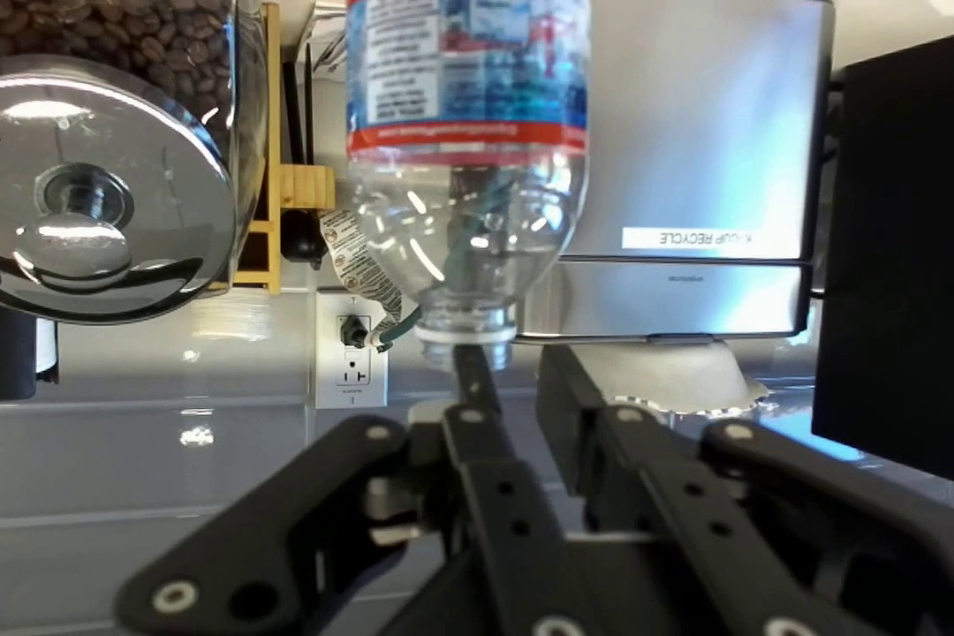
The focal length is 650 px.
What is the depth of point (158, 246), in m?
0.293
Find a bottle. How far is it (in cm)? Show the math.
Position in the image: (467, 177)
Edges: (350, 174), (588, 174)
Size in the image = 588 - 350 = 238 px
Physical size ~ 6.1 cm
Depth = focal length * physical size / size in the image = 650 * 6.1 / 238 = 16.7 cm
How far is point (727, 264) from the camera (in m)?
0.405
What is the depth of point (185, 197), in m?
0.281
